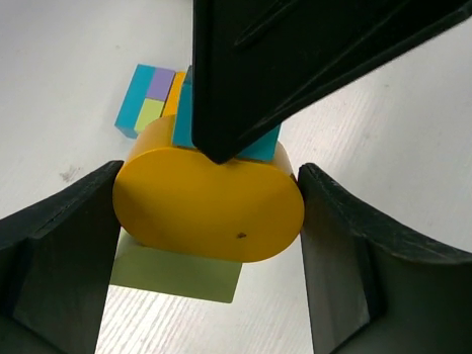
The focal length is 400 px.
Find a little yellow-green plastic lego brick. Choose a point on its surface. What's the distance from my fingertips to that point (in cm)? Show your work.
Where the fingertips would meet: pixel (207, 172), depth ≈ 14.9 cm
Little yellow-green plastic lego brick: pixel (141, 267), depth ≈ 13.6 cm
Forward = object depth - fingertip depth = 13.6 - 14.9 = -1.3 cm
Right of the fingertips ≈ -2.2 cm
Down from the fingertips ≈ 3.1 cm
Straight-line distance = sqrt(forward^2 + right^2 + down^2) = sqrt((-1.3)^2 + (-2.2)^2 + 3.1^2) = 4.0 cm
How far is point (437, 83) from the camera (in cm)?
35.3
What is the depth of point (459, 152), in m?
0.33
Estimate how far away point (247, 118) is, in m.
0.10
